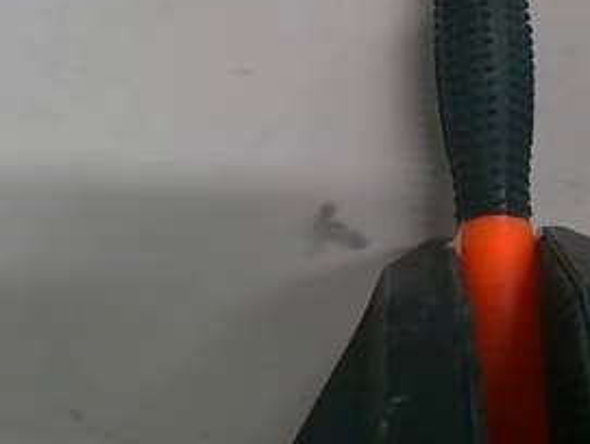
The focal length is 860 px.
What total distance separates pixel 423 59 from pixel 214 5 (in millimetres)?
32

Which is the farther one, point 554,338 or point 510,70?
point 510,70

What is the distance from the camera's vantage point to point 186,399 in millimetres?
104

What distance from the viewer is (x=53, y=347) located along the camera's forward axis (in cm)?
11.0

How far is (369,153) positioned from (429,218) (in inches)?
0.48

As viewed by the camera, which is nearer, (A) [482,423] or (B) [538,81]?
(A) [482,423]

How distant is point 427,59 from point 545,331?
45 millimetres

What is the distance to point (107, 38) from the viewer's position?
0.13 m

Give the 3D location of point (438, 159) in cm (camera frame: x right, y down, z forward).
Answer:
(1.9, -0.8, 10.9)

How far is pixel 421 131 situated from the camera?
11.1 cm

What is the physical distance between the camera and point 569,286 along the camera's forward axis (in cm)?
7.7

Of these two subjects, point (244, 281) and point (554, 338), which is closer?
point (554, 338)

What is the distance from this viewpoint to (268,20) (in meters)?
0.12

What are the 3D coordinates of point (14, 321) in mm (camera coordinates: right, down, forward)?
(-34, 12, 112)

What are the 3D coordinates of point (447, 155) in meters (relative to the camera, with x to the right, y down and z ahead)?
(0.019, -0.008, 0.108)

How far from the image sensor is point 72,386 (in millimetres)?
108

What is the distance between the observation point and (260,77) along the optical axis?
0.12m

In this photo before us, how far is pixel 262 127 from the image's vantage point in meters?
0.12

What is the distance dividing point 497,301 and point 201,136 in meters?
0.05

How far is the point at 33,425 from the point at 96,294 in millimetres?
17
